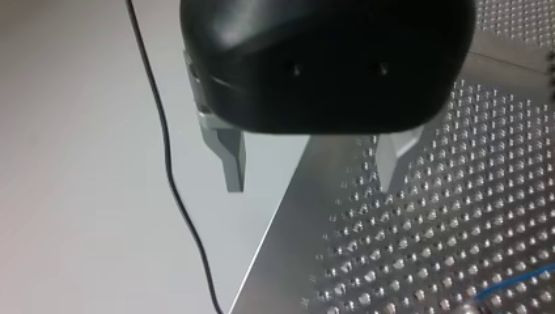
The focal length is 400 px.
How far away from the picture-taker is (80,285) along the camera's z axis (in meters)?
0.31

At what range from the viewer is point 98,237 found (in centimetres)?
33.2

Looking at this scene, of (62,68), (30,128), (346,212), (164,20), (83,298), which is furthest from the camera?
(164,20)

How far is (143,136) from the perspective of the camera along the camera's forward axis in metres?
0.41

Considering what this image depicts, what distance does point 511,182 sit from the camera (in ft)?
1.32

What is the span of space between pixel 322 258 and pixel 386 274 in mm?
54

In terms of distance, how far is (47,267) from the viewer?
31.3cm

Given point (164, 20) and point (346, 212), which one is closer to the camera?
point (346, 212)

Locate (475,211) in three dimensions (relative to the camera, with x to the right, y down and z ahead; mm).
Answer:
(183, 40, 377)

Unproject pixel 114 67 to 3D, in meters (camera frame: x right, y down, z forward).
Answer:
(-0.195, -0.119, 0.466)

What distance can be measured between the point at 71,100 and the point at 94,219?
0.16 metres

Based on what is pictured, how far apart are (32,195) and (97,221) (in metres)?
0.07

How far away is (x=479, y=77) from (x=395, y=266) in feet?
0.98

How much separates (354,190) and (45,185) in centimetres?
28.2

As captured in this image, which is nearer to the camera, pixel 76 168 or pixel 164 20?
pixel 76 168

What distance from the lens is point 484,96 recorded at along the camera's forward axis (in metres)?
0.48

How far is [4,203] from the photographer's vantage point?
1.128 feet

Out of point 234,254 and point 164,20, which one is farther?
point 164,20

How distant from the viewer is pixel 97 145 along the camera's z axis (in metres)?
0.39

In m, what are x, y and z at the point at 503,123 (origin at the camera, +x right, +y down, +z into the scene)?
(0.251, -0.052, 0.453)

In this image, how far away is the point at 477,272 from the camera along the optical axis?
336 millimetres

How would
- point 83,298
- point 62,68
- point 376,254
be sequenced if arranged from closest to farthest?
point 83,298 → point 376,254 → point 62,68

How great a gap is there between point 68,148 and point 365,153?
293 mm
